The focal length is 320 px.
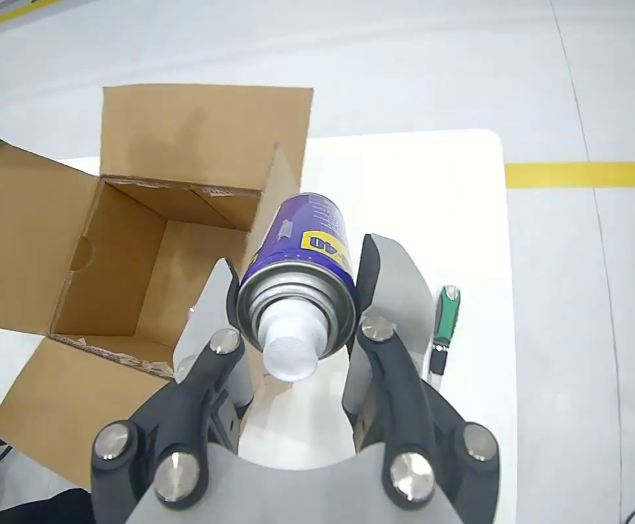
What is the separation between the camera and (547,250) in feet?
3.343

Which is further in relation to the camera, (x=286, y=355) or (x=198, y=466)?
(x=286, y=355)

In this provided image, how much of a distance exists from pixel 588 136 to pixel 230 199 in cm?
132.2

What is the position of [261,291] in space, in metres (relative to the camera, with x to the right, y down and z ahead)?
(-0.018, 0.011, 0.103)

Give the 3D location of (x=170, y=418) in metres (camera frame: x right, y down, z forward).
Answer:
(-0.032, 0.034, 0.068)

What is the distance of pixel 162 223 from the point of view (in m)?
0.561

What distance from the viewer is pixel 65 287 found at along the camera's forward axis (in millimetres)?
411

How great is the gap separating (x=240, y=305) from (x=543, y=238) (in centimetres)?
120.3

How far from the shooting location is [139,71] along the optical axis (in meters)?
1.597

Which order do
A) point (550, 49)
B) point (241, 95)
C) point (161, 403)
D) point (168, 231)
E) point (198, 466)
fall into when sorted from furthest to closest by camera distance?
point (550, 49) → point (168, 231) → point (241, 95) → point (161, 403) → point (198, 466)

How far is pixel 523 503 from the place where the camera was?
868mm

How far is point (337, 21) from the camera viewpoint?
1419 millimetres

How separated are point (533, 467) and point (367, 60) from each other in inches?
61.53

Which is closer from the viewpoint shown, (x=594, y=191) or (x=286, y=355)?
(x=286, y=355)

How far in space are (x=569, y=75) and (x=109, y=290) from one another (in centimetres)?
164.4

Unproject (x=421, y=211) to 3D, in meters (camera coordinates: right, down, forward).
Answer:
(0.158, -0.069, 0.491)

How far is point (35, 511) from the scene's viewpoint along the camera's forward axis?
776mm

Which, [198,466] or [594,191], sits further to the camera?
[594,191]

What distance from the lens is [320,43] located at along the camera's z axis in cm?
140.6

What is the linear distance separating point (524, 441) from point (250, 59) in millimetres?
1827

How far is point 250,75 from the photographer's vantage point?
1.439 m

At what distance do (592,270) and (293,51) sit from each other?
1473 mm

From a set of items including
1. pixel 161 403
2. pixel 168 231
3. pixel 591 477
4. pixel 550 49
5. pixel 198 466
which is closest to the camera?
pixel 198 466
